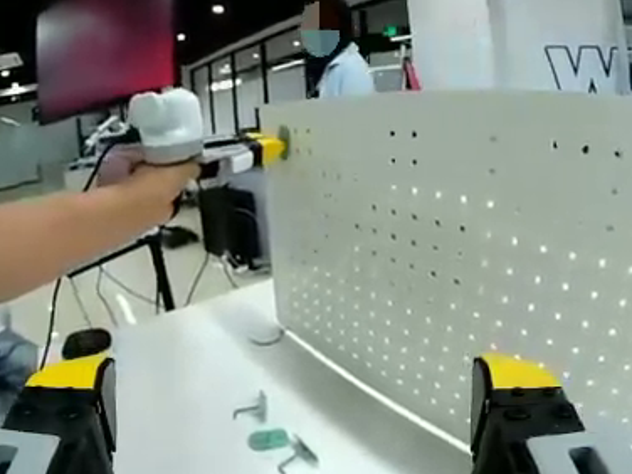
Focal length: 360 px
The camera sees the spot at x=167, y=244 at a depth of 3.253 meters.
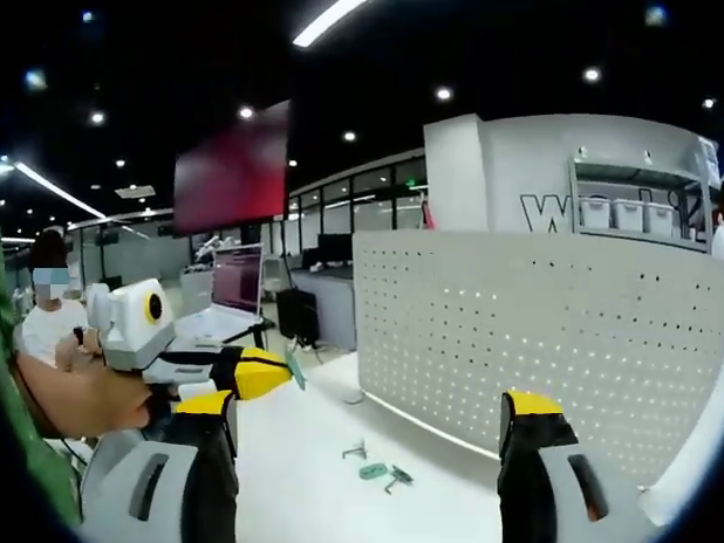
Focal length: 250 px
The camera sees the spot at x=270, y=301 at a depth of 4.391 meters.
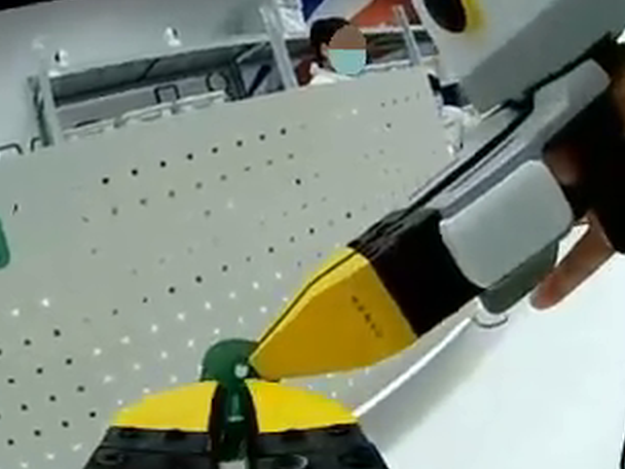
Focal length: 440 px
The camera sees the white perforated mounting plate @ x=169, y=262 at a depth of 0.348 meters.
